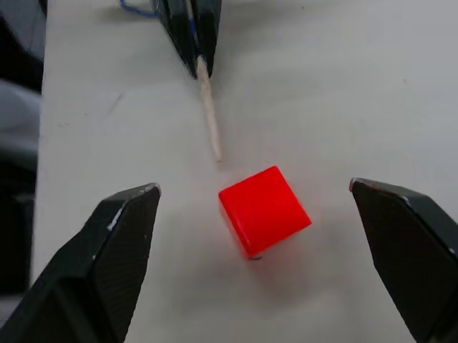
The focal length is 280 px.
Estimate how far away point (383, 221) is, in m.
0.081
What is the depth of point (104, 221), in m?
0.066
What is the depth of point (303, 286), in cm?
11.0
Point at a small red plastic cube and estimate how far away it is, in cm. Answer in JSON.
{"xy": [265, 211], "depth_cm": 11.0}
